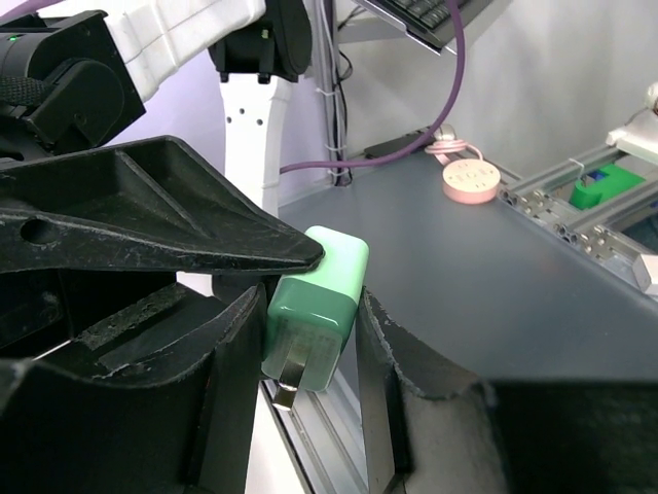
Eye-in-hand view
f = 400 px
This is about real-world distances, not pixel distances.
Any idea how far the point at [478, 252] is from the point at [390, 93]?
0.44 m

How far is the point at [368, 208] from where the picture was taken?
0.75 m

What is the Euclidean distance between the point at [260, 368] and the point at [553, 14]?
1.24 m

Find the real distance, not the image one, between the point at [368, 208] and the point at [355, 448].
0.43 m

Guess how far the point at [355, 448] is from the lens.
0.44 m

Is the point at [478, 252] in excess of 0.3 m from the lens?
yes

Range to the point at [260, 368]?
0.13 m

